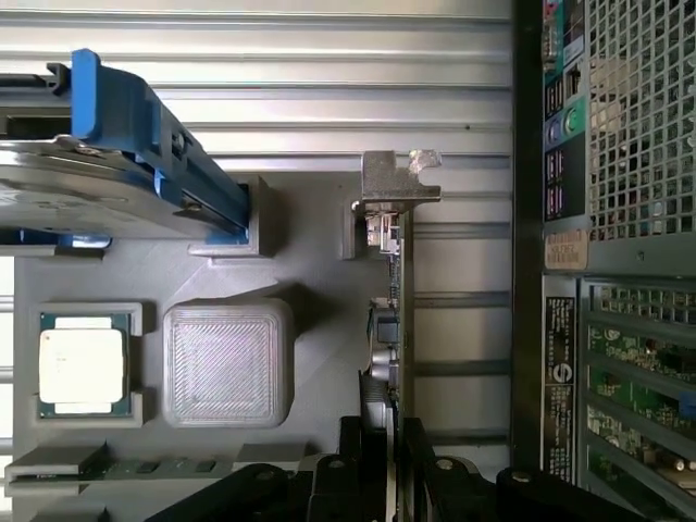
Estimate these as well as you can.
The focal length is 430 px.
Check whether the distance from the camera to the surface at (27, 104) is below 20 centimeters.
yes

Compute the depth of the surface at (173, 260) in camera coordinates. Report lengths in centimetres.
23.3 centimeters

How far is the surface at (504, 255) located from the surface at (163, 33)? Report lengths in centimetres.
23.1 centimeters

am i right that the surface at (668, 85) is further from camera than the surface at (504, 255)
no

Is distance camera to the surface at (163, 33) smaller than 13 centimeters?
no

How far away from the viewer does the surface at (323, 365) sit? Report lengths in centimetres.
23.5 centimeters

